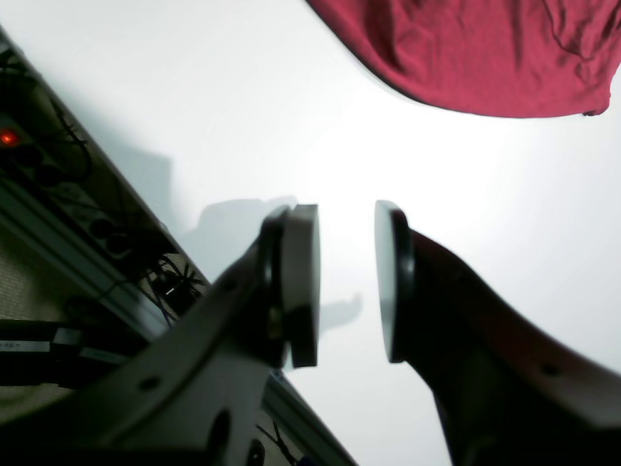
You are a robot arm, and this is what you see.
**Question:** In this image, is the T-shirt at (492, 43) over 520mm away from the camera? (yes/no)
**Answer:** No.

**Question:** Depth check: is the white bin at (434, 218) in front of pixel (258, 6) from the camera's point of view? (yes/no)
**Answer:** Not in frame.

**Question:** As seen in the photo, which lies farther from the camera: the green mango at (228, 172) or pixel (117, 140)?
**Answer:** Not in this picture.

